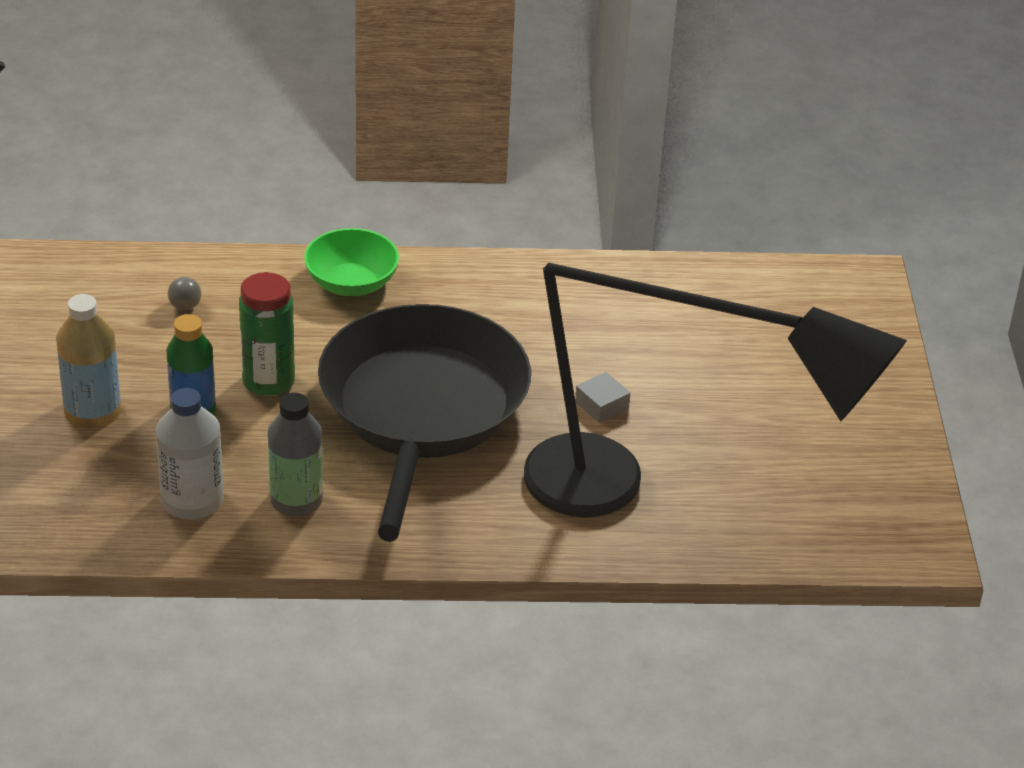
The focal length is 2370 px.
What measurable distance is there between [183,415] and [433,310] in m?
0.40

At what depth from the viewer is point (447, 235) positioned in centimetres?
427.4

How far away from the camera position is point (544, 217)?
4.33 m

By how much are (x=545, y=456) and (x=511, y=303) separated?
0.29m

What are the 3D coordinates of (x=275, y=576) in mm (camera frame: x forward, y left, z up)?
(2469, 246, -201)

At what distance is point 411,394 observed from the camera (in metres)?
2.69

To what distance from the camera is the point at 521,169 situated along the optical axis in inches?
174.76

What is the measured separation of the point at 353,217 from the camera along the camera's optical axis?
14.119 ft

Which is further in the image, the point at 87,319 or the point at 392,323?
the point at 392,323

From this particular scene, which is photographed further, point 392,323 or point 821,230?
point 821,230

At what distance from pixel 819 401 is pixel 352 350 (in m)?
0.54

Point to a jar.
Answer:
(267, 334)

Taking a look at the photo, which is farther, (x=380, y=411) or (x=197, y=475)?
(x=380, y=411)

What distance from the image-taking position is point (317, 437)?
248.9 centimetres

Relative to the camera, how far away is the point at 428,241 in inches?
167.63

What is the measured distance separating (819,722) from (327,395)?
113.4 centimetres

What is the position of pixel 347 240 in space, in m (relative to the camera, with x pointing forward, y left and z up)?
(2.874, 0.199, 0.174)

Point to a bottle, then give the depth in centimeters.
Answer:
(88, 366), 257.4 centimeters

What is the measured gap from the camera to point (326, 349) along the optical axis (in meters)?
2.68
